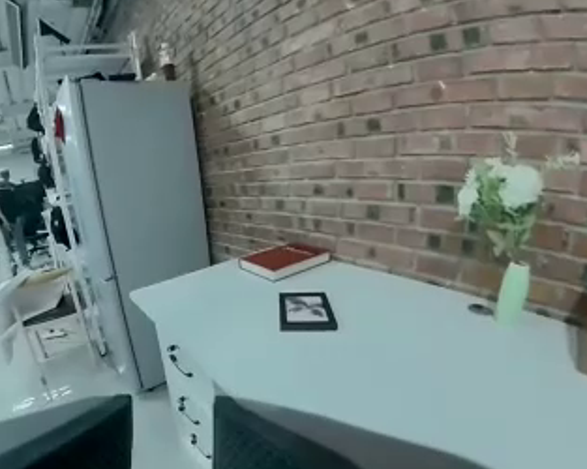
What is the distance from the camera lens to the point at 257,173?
113.7cm

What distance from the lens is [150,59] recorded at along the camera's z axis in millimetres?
1472

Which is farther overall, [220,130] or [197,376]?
[220,130]

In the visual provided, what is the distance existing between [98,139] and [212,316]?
850 mm

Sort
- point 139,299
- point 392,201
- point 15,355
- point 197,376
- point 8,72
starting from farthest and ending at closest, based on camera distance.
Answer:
point 8,72
point 15,355
point 392,201
point 139,299
point 197,376

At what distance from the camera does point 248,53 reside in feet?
3.31

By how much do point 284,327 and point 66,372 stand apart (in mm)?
1581

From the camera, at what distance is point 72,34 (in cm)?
174.4

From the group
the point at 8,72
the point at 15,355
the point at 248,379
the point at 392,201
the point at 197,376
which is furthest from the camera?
the point at 8,72

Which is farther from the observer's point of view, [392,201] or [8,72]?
[8,72]

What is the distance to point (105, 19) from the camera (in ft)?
5.93

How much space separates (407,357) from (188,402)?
595 mm

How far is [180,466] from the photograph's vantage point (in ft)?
2.70

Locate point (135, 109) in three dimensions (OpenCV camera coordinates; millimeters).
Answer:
(-610, -545, 1009)

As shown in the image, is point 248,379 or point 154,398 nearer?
point 248,379

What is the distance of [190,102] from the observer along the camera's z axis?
51.67 inches

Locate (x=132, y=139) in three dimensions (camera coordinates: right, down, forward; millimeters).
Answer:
(-630, -413, 1012)

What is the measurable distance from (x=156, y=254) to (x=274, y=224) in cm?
53.7

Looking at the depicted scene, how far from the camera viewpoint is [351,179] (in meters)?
0.89

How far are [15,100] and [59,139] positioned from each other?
373.0 centimetres

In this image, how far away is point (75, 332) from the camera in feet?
5.24

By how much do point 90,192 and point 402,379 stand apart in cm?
111.7

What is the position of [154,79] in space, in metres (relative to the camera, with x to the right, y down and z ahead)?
(-0.548, -0.700, 1.064)
